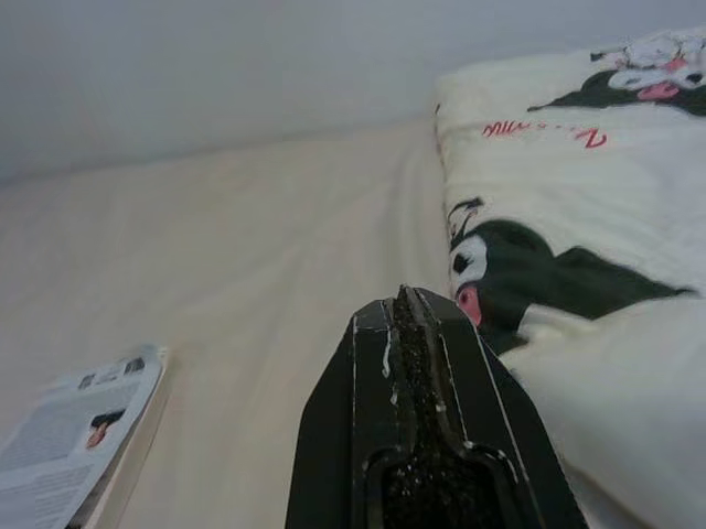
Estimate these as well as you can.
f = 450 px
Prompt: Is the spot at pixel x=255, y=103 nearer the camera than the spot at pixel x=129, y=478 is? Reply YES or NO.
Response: NO

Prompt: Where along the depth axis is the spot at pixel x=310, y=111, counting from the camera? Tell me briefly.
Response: Somewhere near 81.8 cm.

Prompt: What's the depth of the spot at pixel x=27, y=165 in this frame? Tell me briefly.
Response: Its depth is about 91.8 cm.

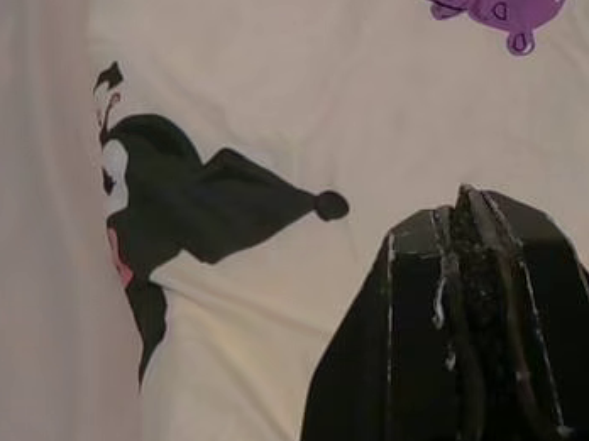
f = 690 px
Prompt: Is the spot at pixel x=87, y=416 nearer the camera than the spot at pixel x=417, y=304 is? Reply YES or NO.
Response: NO

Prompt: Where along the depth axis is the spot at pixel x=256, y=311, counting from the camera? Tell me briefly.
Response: Somewhere near 32.9 cm.

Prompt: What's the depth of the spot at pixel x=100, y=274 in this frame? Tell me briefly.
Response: Its depth is about 42.2 cm.

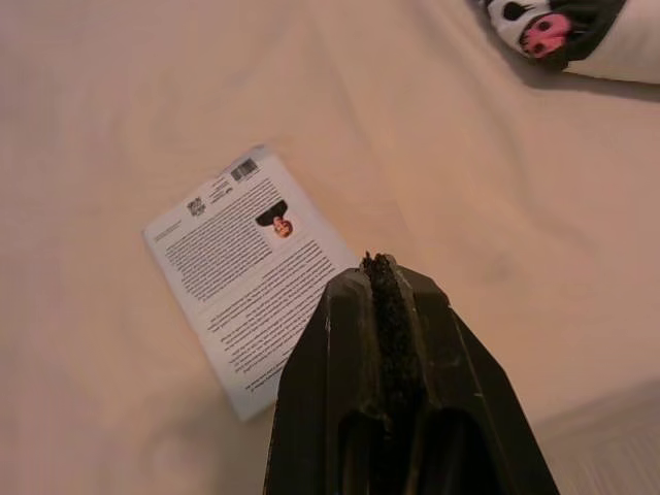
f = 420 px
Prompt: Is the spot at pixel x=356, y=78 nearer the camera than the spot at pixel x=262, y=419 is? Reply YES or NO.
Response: NO

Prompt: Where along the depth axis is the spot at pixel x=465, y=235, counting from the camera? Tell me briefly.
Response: Somewhere near 31.1 cm.

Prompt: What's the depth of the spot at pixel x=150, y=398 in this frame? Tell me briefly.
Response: Its depth is about 29.0 cm.

